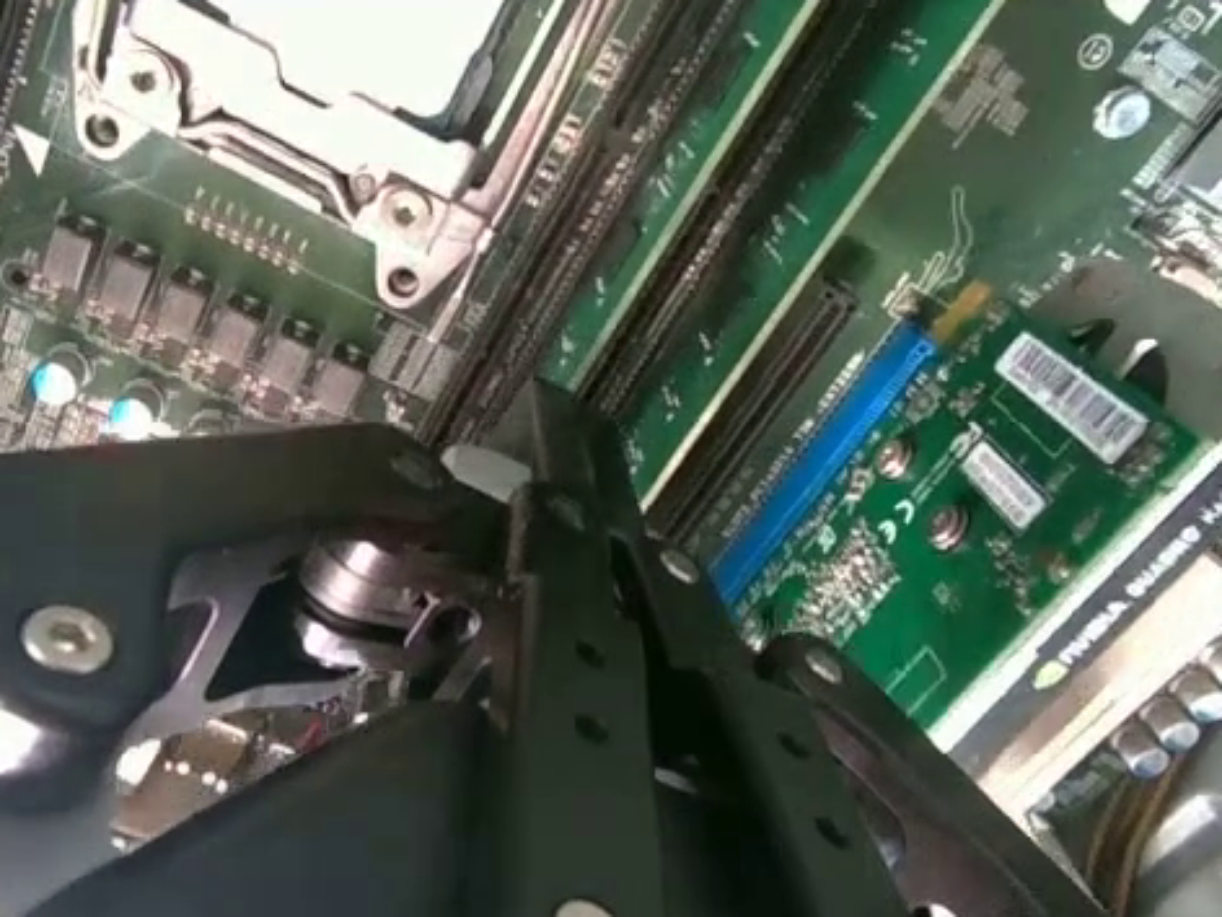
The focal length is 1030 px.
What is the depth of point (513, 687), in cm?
8.8
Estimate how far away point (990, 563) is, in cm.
14.5
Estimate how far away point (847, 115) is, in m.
0.16
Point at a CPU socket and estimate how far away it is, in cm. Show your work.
Pixel: (363, 45)
Edge pixels: (73, 97), (557, 97)
Size in pixels = 557 − 73 = 484 px
True size ≈ 8.0 cm
Depth = focal length × true size ÷ size in pixels = 1030 × 8.0 ÷ 484 = 17.0 cm
